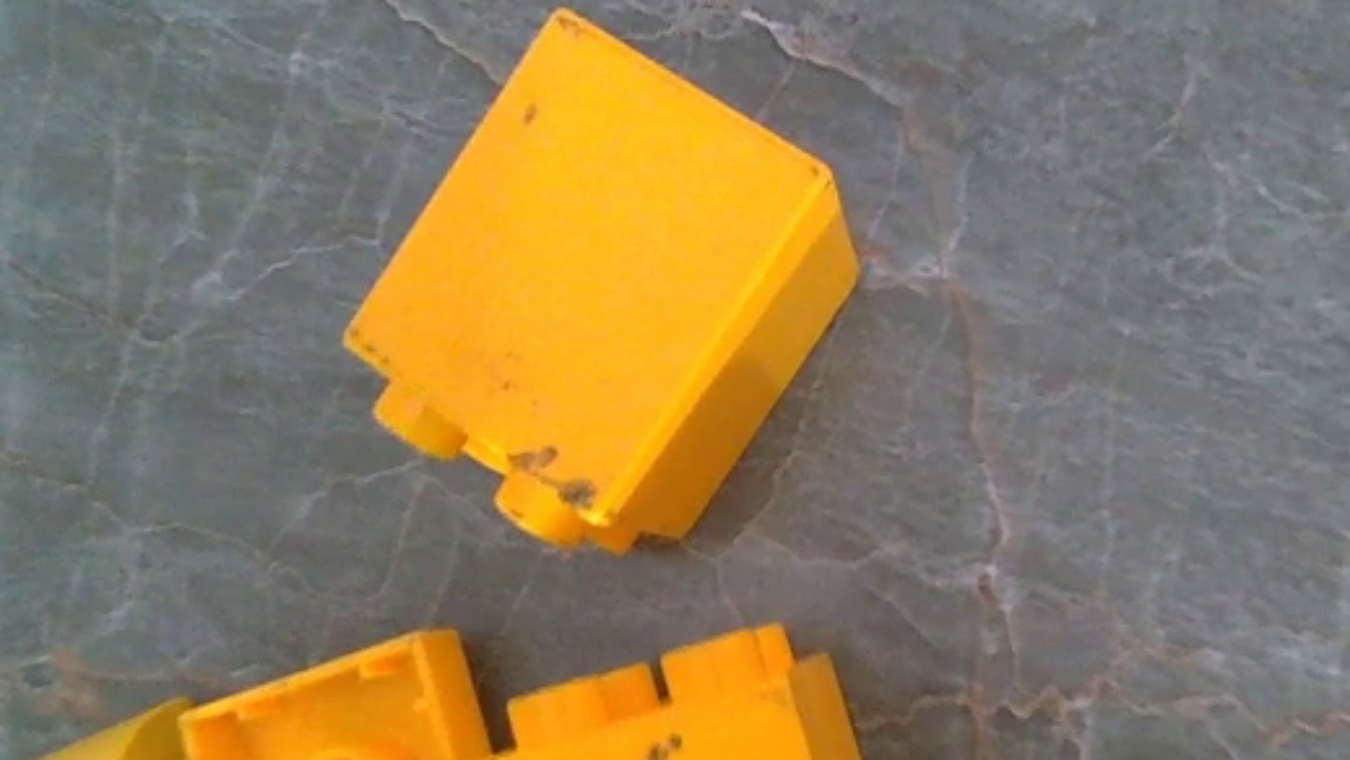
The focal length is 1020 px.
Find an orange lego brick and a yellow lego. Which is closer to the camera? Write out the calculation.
Orange lego brick: pixel (344, 756), depth ≈ 11.4 cm
Yellow lego: pixel (628, 261), depth ≈ 9.2 cm
Depths: 9.2 < 11.4
Closer: yellow lego
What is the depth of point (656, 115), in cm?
9.3
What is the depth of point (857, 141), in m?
0.12
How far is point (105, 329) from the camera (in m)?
0.14
